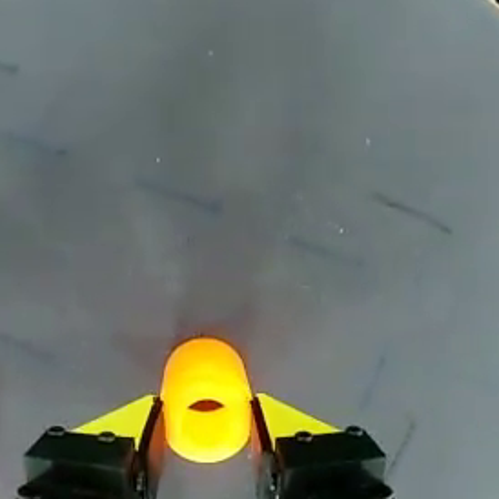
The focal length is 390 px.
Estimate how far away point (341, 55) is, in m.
0.16
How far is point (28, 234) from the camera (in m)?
0.15
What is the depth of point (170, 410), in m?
0.10
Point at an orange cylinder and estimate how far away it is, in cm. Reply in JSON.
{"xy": [204, 392], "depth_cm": 10.0}
